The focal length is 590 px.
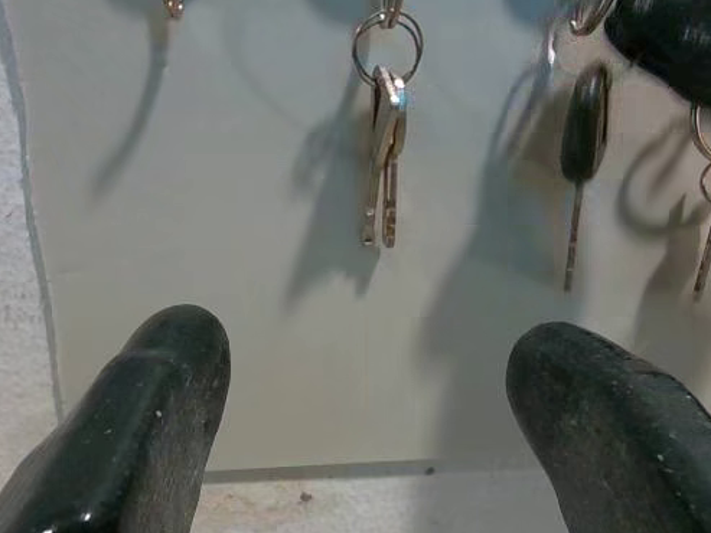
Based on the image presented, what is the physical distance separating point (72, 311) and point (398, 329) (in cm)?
11.7

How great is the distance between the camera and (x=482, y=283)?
217 millimetres

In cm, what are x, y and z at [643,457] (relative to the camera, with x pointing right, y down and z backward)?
(3.2, 2.1, -6.6)

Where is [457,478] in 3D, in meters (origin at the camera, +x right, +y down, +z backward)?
(0.044, 0.092, -0.250)

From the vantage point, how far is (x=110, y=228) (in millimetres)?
192

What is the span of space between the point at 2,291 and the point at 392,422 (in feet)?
0.498

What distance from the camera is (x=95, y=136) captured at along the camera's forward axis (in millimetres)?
182

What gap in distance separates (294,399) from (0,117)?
13.8 cm

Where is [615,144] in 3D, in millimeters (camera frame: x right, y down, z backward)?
(89, -42, -207)

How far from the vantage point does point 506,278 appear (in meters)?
0.218

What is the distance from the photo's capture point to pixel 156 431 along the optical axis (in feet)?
0.212

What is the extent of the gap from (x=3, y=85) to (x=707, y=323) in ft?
0.875

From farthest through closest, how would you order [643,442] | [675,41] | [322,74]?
1. [322,74]
2. [675,41]
3. [643,442]

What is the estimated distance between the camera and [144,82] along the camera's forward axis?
0.179m

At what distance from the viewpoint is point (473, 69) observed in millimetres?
192

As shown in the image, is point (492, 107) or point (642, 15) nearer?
point (642, 15)

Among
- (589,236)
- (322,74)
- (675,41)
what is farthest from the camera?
(589,236)

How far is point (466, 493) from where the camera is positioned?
25.3 centimetres

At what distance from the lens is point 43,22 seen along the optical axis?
17.0cm

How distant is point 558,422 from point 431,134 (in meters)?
0.128

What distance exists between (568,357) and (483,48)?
13.1cm

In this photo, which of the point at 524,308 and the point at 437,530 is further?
the point at 437,530

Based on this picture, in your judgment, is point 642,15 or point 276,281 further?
point 276,281
